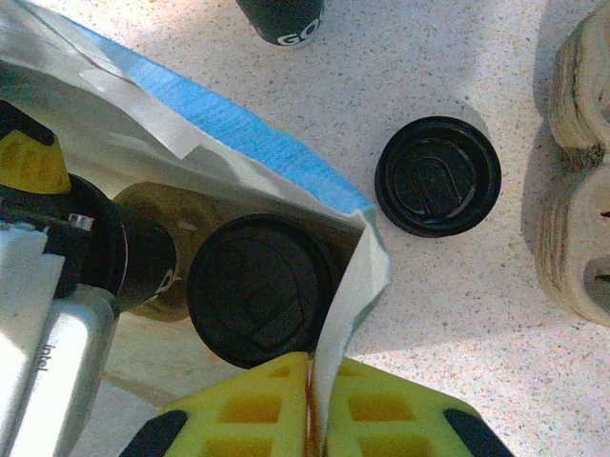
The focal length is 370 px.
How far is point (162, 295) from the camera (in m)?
0.29
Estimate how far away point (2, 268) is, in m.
0.06
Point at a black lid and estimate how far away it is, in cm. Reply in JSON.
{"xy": [437, 175], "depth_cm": 29.1}
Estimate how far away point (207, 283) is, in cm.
20.9
